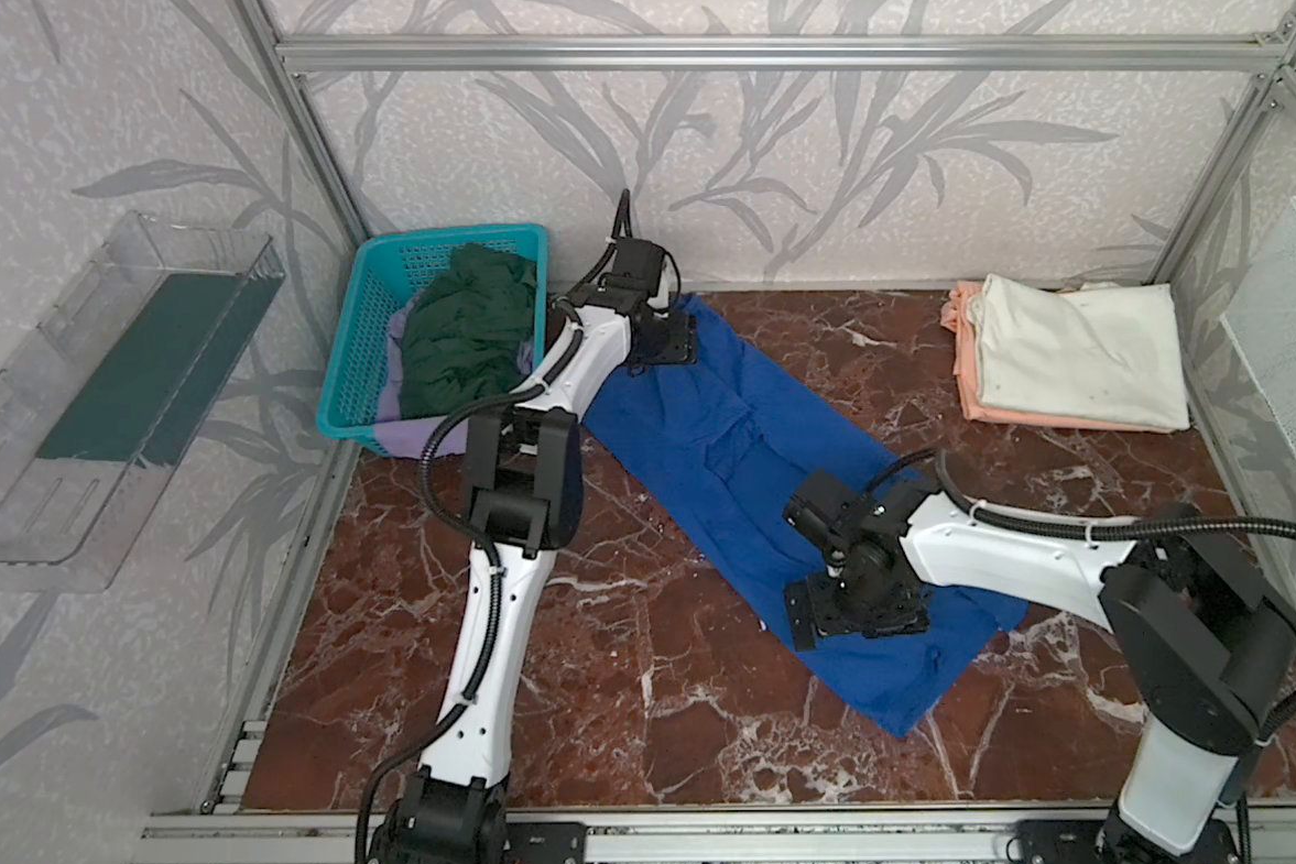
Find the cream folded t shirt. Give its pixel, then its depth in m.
(1101, 356), 1.099 m
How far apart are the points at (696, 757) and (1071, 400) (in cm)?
64.0
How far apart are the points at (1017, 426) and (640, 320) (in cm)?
53.4
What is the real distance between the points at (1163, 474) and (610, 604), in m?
0.708
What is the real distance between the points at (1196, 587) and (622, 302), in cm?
58.8
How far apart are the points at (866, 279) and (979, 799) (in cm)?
74.8
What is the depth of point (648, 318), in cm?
90.8
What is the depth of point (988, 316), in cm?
112.8
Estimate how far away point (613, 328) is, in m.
0.844
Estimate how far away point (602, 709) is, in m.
0.846
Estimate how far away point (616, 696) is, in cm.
85.6
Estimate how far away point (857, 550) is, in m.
0.669
